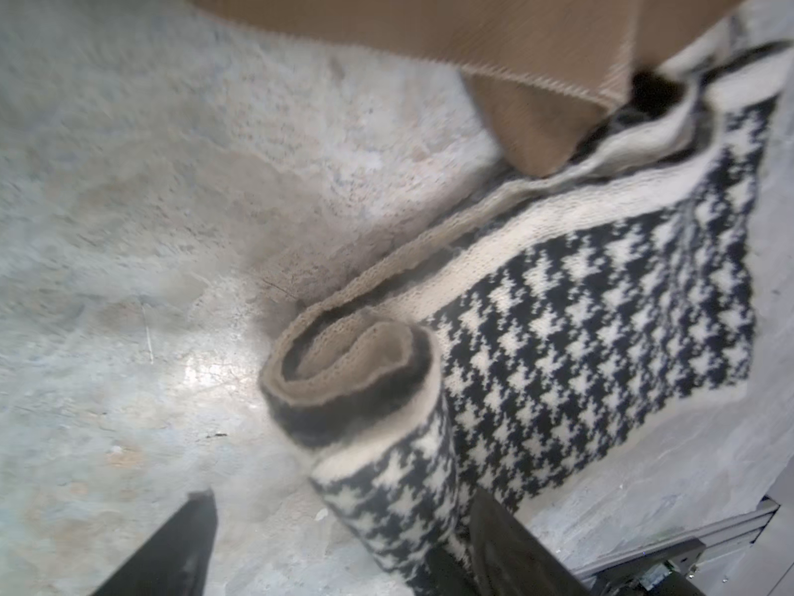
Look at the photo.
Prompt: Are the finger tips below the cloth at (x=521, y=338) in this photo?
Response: yes

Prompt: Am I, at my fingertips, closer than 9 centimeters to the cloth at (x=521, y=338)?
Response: no

